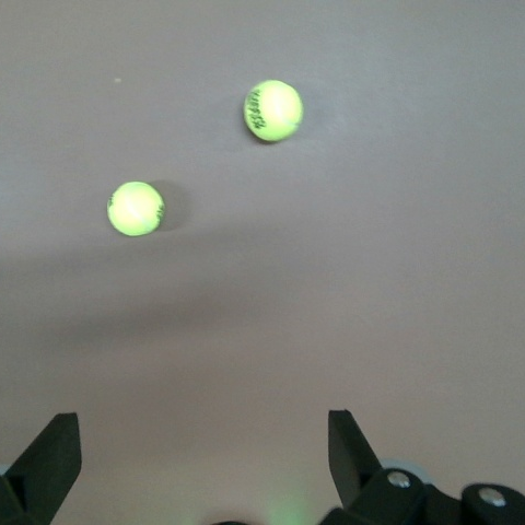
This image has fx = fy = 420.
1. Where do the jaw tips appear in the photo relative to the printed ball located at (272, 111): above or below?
In the photo, the jaw tips are below the printed ball located at (272, 111).
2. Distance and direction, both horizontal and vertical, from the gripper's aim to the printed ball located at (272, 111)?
The move is 60 mm right and 197 mm up.
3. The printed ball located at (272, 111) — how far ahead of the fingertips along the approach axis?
The printed ball located at (272, 111): 345 mm.
